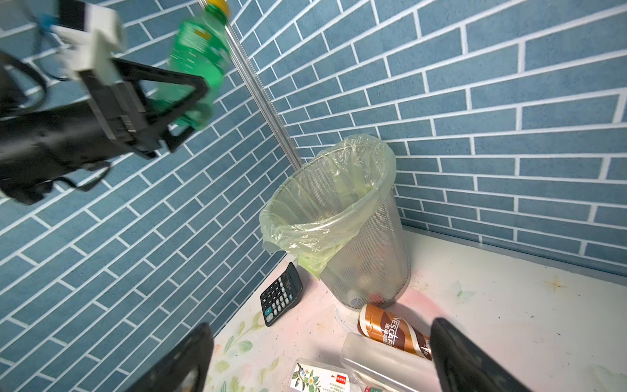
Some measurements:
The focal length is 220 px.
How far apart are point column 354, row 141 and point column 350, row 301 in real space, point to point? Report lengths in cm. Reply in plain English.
Point column 354, row 141 and point column 350, row 301 are 34.1 cm apart.
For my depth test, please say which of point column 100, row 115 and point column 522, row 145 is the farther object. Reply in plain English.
Between point column 522, row 145 and point column 100, row 115, the one that lies farther from the camera is point column 522, row 145.
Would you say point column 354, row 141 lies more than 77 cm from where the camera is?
No
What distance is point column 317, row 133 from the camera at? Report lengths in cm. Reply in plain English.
The range from the camera to point column 317, row 133 is 67.4 cm.
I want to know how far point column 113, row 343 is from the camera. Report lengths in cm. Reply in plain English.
The depth at point column 113, row 343 is 55.9 cm.
